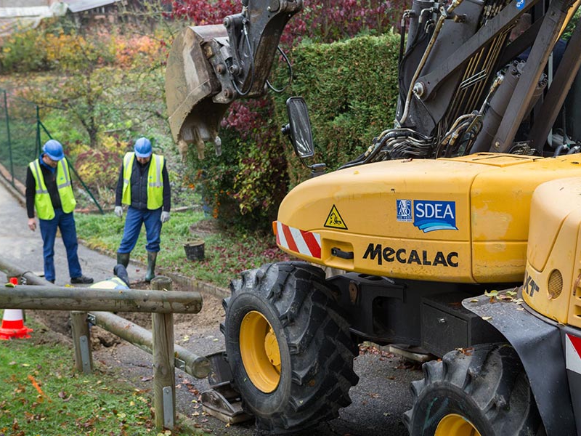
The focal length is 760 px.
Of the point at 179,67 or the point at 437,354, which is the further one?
the point at 179,67

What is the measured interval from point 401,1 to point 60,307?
6883mm

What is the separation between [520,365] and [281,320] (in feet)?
6.05

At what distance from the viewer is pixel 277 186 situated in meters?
11.1

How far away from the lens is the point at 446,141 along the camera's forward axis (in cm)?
454

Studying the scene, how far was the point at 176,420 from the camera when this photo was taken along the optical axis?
5.46m

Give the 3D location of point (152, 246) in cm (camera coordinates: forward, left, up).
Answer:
(1053, 190, -39)

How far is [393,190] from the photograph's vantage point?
404 cm

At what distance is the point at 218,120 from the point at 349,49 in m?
3.35

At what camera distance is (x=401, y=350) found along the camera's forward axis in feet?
20.2

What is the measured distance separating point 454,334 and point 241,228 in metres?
8.05

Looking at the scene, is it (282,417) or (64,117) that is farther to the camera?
(64,117)

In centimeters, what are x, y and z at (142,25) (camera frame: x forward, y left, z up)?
(2162, 418, 545)

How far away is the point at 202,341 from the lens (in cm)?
796

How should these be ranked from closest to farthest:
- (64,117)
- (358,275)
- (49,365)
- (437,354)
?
(437,354), (358,275), (49,365), (64,117)

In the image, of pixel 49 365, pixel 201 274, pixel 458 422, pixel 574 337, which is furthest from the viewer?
pixel 201 274

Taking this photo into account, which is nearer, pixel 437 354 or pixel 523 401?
pixel 523 401

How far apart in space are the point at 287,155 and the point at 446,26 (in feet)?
18.3

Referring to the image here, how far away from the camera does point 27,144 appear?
53.0 feet

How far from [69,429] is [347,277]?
2.19 meters

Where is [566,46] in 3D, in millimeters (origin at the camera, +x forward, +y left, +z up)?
(4398, -1587, 989)

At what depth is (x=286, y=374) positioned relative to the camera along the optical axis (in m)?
4.85

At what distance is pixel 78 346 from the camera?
654cm
